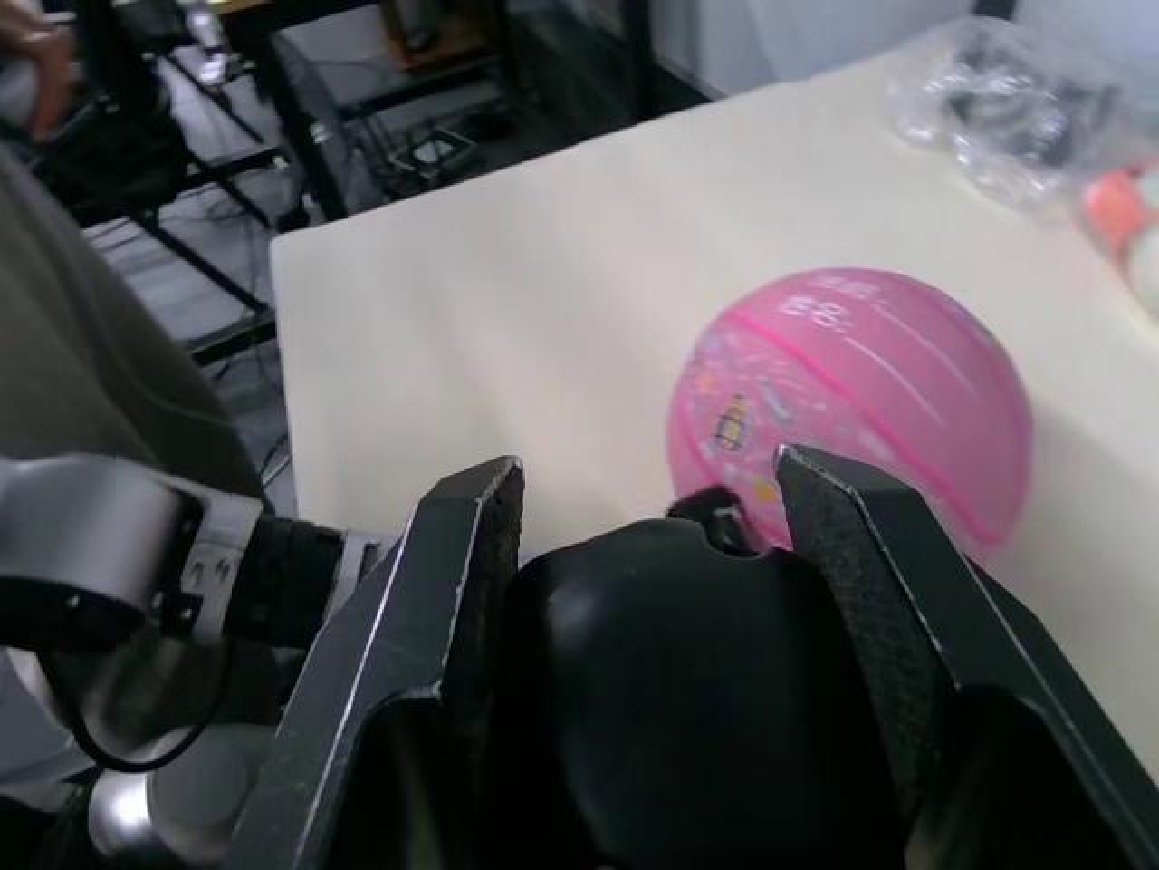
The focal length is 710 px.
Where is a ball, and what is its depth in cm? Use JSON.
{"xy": [859, 363], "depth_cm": 29.5}
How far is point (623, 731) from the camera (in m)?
0.067
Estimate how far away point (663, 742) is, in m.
0.066
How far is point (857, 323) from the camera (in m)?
0.304
